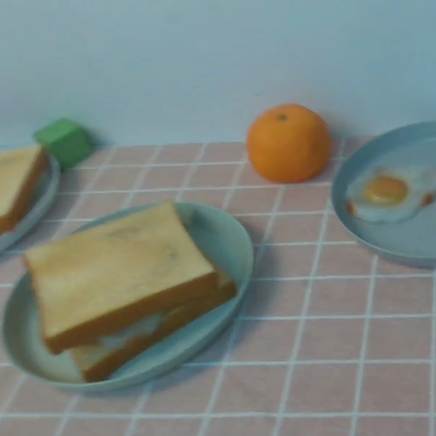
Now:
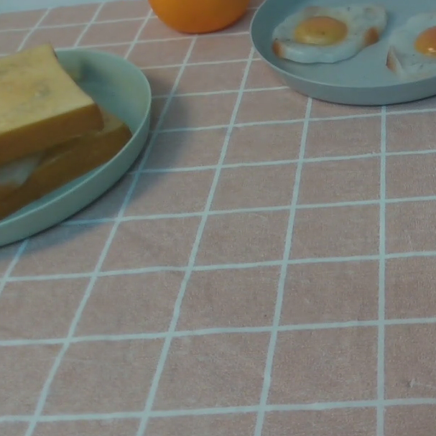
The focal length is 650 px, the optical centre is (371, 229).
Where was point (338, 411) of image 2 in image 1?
out of view
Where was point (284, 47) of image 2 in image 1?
[356, 206]
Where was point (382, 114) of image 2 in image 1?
[434, 275]
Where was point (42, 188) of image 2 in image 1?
[166, 332]
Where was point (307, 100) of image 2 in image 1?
[374, 256]
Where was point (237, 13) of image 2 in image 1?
[318, 166]
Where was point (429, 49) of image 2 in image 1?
out of view
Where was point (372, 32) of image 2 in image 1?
[428, 197]
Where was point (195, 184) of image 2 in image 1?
[283, 333]
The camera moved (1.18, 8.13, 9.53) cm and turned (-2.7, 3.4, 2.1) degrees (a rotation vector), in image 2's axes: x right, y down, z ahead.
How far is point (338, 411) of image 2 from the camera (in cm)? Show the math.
Same point in image 1: out of view, so can't triangulate
Depth by eye ≈ 25.8 cm
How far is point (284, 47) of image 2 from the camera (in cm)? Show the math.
Same point in image 1: (356, 206)
Lens distortion: small
With the camera's turn undone = (356, 206) rotated by (2.7, -3.4, -2.1) degrees = (316, 176)
Shift in y = 176 - 47 = 129 px
Pixels from centre = 176 - 229 = -53 px
Depth = (focal length · move down - pixels from centre · move ahead) / shift = (650 · 8.13 - (-53) · 9.53) / 129 = (5284.5 - (-505.09)) / 129 = 5789.59 / 129 = 44.9 cm
